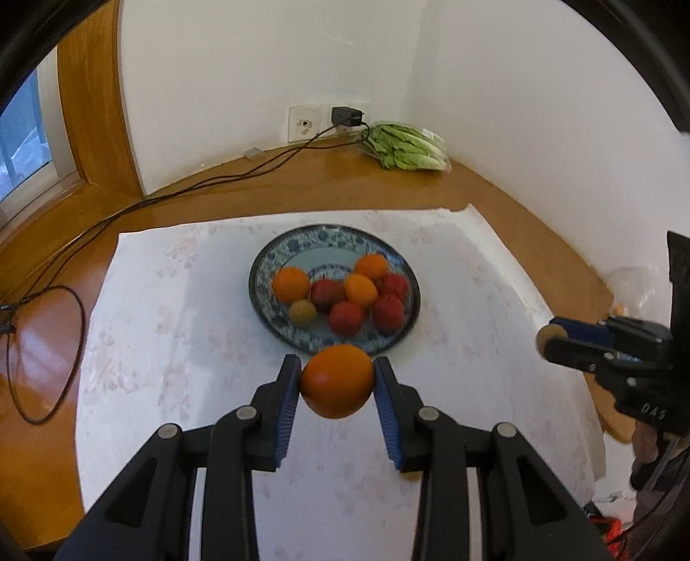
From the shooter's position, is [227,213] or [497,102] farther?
[497,102]

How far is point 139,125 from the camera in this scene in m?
0.272

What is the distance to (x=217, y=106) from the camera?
356mm

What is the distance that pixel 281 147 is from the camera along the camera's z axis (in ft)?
1.701

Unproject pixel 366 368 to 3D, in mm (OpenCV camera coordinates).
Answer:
(14, 31, 110)

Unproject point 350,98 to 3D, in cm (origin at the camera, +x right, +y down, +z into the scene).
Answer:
(4.4, -49.8, 53.2)

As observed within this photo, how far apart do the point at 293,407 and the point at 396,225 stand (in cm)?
33.0

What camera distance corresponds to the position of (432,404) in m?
0.217

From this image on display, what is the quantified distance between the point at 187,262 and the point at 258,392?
0.248 meters

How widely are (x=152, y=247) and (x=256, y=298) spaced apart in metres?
0.186

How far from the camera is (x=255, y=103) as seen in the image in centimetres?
40.3

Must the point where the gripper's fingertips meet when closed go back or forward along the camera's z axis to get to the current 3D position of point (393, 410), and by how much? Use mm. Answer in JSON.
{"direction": "back", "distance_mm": 49}

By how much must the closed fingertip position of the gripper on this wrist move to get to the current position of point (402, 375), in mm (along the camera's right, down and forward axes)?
(64, 39, 101)

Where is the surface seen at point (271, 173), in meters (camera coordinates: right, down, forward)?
(-0.113, -0.223, 0.440)

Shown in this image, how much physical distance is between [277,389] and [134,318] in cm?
23.1

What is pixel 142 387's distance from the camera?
183 millimetres

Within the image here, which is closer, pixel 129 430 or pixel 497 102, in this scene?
pixel 129 430

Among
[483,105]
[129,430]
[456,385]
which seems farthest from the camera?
[483,105]

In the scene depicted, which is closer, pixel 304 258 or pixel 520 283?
pixel 304 258

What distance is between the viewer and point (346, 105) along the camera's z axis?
544 mm

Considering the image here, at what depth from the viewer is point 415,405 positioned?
0.272ft

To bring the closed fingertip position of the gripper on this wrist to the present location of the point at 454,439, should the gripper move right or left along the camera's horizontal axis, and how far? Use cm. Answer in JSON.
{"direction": "right", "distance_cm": 3.6}

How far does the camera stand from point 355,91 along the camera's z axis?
52.3 centimetres

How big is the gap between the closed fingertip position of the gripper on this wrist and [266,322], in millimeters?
111

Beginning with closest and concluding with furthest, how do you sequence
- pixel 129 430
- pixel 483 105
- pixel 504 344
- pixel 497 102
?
pixel 129 430 → pixel 504 344 → pixel 497 102 → pixel 483 105

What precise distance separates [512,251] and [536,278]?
6.9 centimetres

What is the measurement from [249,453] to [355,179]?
1.565ft
